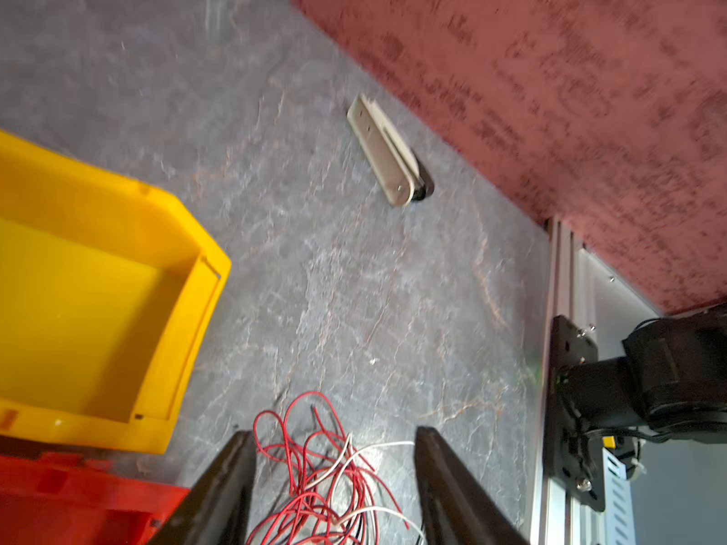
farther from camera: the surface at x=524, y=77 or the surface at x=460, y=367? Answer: the surface at x=524, y=77
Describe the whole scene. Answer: A grey, marbled work surface holds plastic bins on the left and a tangle of thin wires at the bottom, between two dark gripper fingers. A small stapler-like item lies near the top centre. On the right are a reddish textured surface, a metal rail and a black mechanical part.
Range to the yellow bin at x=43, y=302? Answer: 17.5cm
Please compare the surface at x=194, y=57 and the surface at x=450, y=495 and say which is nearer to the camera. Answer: the surface at x=450, y=495
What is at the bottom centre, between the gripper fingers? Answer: It is a tangle of thin red and white wires.
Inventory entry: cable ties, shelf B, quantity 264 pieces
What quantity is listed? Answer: The listed quantity is 264 pieces.
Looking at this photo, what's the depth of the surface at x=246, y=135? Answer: 31.9cm
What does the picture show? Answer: It shows a gripper's view of a grey surface with plastic bins, loose wires and a small stapler-like object.
